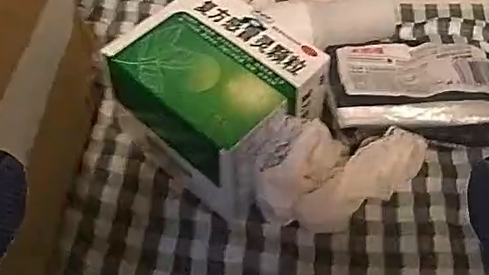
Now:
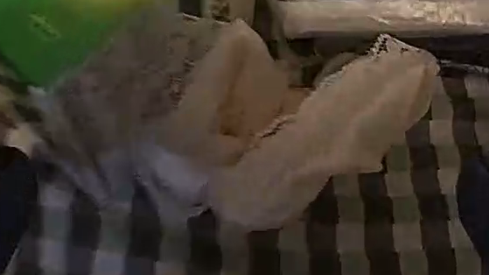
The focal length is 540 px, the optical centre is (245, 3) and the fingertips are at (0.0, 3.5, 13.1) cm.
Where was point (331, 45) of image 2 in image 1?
[365, 131]
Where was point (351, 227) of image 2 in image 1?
[375, 237]
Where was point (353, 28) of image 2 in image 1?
[376, 123]
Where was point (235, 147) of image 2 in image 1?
[310, 186]
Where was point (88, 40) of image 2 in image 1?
[243, 130]
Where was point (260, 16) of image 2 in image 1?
[325, 115]
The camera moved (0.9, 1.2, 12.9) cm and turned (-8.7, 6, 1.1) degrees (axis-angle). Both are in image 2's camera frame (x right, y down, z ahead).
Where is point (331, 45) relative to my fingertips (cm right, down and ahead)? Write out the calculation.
Match in image 1: (365, 131)
Lens distortion: too large to triangulate
Depth by eye ≈ 15.5 cm
Right of the camera = (x - centre x) × depth / focal length = (331 - 245) × 15.5 / 540 = 2.5 cm
Down from the camera = (y - centre y) × depth / focal length = (45 - 3) × 15.5 / 540 = 1.2 cm
From the fingertips = (right, down, depth) - fingertips = (2.5, 1.2, 15.5) - (0.0, 3.5, 13.1) = (2.5, -2.3, 2.4) cm
If I closed now, would that point be between the fingertips? no
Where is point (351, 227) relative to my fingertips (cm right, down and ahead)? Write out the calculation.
Match in image 1: (375, 237)
Lens distortion: too large to triangulate
Depth by eye ≈ 16.1 cm
Right of the camera ≈ 3.4 cm
Down from the camera ≈ 7.2 cm
From the fingertips = (right, down, depth) - fingertips = (3.4, 7.2, 16.1) - (0.0, 3.5, 13.1) = (3.4, 3.7, 3.0) cm
If I closed now, would that point be between the fingertips? no
